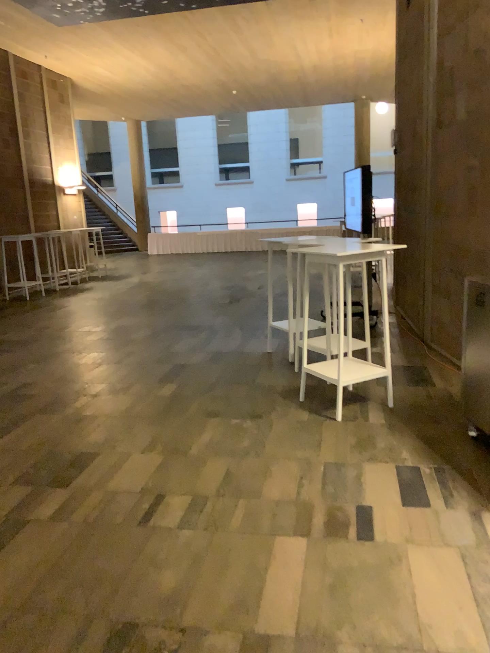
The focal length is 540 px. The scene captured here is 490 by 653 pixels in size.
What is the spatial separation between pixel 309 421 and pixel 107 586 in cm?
194

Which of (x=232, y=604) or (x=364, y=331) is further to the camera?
(x=364, y=331)

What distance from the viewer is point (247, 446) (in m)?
3.46

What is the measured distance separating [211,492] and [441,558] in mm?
1193

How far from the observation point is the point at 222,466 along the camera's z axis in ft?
10.5

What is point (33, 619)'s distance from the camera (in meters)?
2.04

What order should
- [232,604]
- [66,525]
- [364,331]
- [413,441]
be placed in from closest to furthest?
[232,604] < [66,525] < [413,441] < [364,331]

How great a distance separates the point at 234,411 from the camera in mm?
4062

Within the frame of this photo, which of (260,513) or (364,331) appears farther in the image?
(364,331)

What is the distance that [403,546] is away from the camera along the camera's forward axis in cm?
238

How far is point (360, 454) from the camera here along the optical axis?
3.29 meters

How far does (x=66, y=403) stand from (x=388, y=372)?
99.5 inches

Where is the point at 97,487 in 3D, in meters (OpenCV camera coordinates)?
(-0.82, 0.94, 3.03)

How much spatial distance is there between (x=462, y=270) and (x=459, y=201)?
58 centimetres

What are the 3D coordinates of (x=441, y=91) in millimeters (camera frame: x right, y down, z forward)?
(1713, -1974, 4703)

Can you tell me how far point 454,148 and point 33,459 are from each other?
159 inches

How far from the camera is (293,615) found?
79.4 inches

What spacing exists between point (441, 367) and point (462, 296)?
2.25 feet

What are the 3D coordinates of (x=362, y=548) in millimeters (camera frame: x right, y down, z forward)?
(520, 1006, 2381)

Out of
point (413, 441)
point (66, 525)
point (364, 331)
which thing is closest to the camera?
point (66, 525)

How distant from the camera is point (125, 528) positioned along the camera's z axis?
8.62 ft

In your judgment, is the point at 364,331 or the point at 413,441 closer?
the point at 413,441

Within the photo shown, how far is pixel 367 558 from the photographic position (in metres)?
2.31
